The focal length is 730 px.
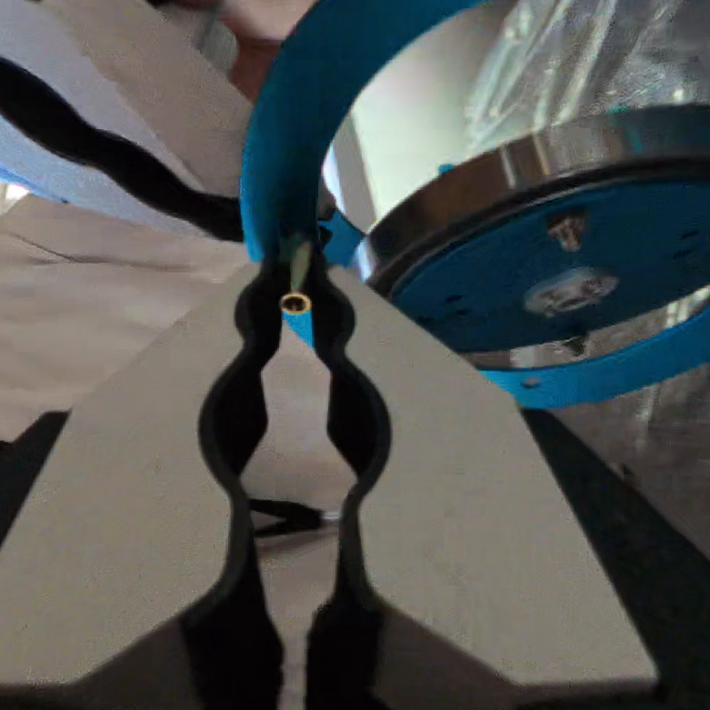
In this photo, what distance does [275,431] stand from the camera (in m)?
0.385

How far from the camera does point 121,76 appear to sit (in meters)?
0.130

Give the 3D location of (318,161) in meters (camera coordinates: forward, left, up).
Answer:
(0.134, 0.007, 0.036)

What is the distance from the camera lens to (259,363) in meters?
0.124

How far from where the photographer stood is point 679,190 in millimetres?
131

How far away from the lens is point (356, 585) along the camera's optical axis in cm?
7.3

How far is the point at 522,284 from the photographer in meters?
0.151

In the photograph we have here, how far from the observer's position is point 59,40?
12.7cm

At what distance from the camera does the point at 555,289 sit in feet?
0.506

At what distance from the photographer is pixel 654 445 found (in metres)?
0.214
